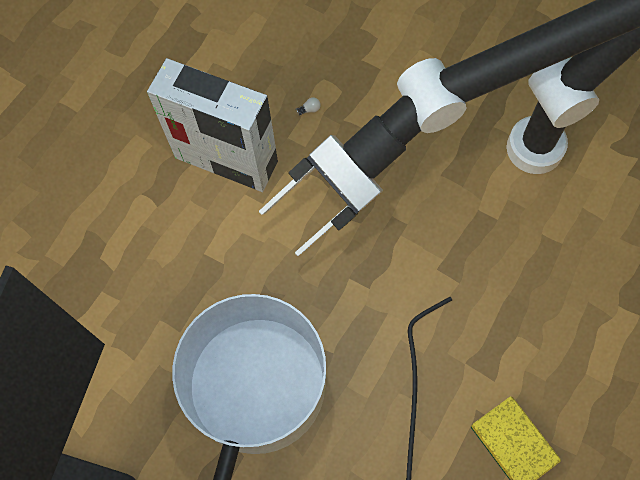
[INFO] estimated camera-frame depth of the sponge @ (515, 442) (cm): 108.1
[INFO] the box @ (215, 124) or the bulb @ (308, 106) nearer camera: box
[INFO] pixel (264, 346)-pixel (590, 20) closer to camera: pixel (590, 20)
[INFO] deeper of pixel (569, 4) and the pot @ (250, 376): pixel (569, 4)
